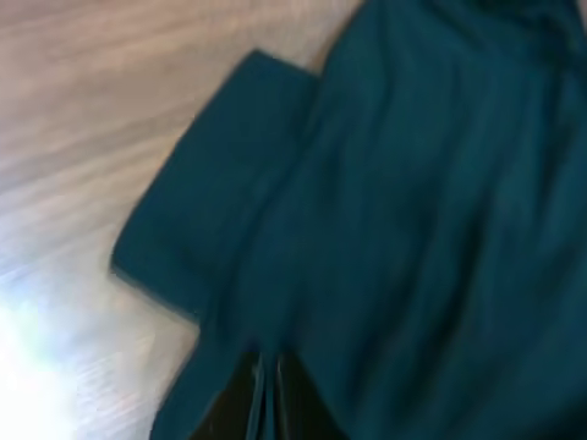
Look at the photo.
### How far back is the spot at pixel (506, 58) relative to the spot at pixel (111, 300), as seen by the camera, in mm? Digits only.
105

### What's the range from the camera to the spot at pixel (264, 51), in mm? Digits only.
275

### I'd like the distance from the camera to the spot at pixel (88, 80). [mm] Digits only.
242

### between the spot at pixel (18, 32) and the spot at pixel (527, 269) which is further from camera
spot at pixel (527, 269)

